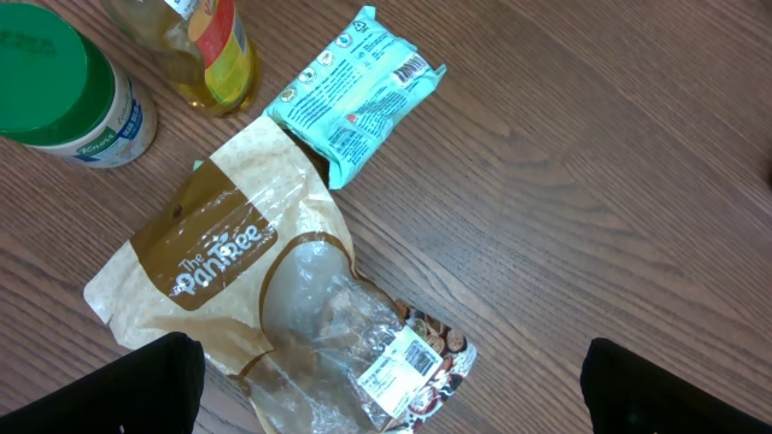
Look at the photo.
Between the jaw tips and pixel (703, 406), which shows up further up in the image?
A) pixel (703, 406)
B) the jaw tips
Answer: B)
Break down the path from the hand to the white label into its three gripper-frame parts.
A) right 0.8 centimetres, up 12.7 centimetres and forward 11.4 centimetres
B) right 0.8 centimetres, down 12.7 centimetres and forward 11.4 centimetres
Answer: B)
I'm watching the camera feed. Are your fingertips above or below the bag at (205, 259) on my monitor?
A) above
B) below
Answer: B)
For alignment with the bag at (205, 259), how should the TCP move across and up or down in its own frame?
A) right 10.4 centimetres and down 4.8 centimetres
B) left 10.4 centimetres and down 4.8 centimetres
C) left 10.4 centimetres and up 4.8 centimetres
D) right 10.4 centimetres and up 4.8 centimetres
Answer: B)
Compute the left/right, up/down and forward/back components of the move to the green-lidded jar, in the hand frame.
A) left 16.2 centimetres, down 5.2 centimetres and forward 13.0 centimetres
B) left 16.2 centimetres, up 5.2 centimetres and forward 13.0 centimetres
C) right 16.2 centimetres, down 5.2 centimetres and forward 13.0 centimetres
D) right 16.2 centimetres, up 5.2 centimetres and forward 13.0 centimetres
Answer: B)
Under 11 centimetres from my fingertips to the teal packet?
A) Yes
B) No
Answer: B)
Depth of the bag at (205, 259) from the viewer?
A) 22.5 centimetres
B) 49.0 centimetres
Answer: A)
